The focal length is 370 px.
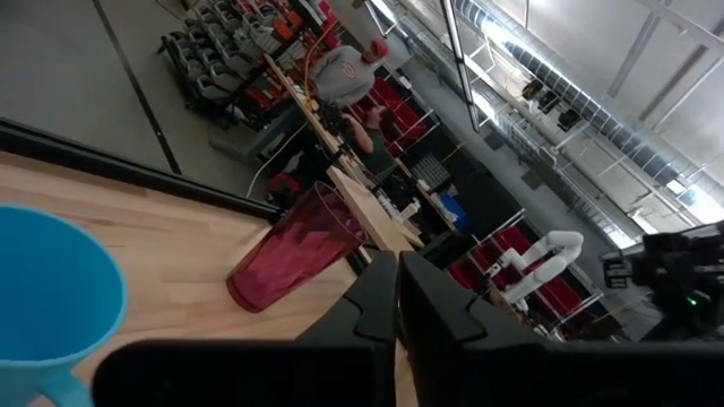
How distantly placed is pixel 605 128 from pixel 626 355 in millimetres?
4259

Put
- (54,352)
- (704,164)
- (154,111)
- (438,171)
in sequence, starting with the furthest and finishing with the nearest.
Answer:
1. (438,171)
2. (704,164)
3. (154,111)
4. (54,352)

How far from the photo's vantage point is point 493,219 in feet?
14.55

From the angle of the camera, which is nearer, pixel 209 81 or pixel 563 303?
pixel 209 81

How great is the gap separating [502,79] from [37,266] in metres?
4.91

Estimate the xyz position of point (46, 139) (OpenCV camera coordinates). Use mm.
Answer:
(-294, -62, 336)

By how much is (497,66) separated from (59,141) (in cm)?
487.7

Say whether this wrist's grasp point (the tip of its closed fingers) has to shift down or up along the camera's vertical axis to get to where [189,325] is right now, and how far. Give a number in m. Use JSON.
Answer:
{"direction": "down", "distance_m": 0.093}

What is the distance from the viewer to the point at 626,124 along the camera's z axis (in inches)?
131.88

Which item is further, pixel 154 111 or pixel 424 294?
pixel 154 111

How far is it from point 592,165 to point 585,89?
849 mm

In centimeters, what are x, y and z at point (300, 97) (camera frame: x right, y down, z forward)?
(-52.5, -89.7, 300.7)

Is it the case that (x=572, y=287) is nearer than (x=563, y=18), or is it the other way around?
(x=563, y=18)

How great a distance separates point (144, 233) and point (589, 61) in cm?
424.0

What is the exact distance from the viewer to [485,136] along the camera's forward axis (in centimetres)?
476.5

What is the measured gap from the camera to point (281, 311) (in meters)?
0.49

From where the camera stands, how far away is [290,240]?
407 mm

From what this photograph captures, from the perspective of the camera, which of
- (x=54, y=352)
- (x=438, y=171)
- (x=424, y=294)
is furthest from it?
(x=438, y=171)

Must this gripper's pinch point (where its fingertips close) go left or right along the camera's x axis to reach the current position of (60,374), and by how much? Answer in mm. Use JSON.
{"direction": "left", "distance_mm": 145}

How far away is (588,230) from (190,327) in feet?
15.55

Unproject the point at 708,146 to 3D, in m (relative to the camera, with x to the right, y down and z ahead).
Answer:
(2.837, -0.498, 2.988)

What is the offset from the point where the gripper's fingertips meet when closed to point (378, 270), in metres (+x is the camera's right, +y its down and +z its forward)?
(-0.007, -0.004, -0.021)

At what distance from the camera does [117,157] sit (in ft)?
1.29

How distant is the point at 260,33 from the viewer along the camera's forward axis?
3.30 m

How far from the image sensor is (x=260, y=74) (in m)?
3.54

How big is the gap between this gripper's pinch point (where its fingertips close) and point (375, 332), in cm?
5.0

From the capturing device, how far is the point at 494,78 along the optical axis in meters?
4.49
